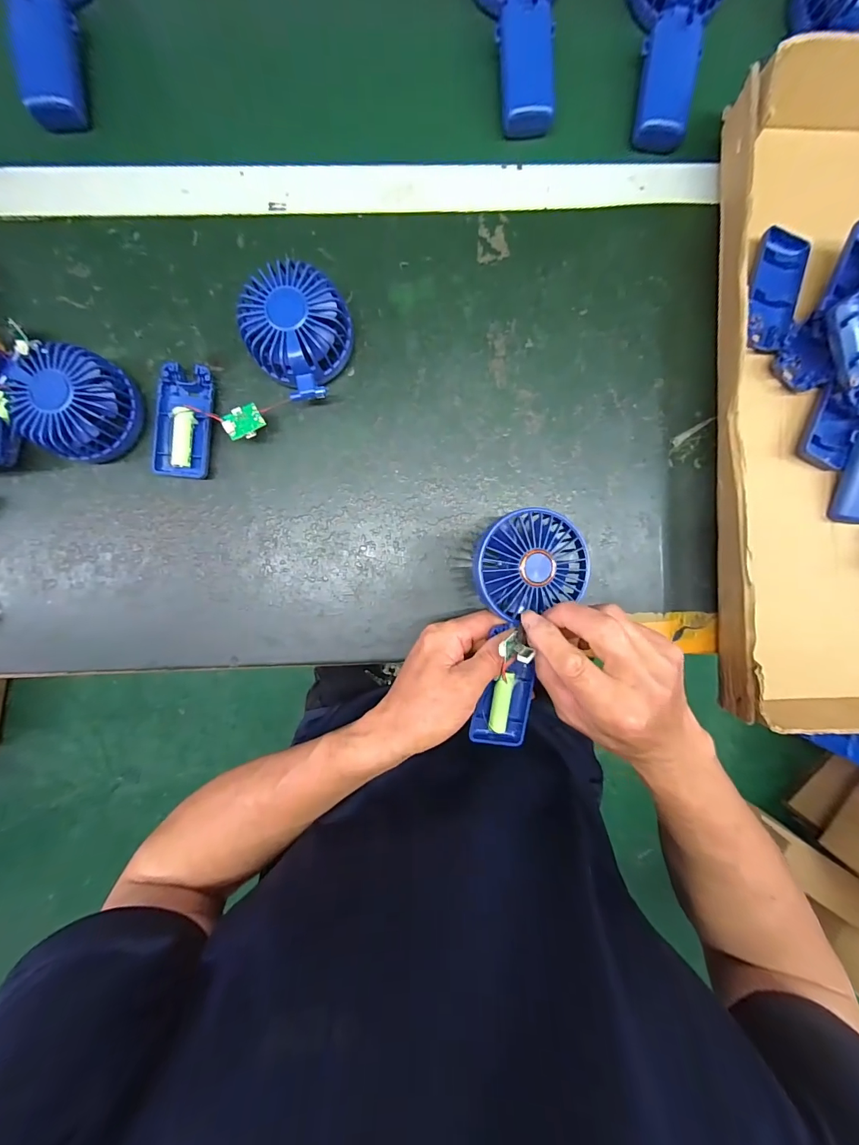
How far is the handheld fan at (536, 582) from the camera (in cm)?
31.1
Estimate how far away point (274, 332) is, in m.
0.31
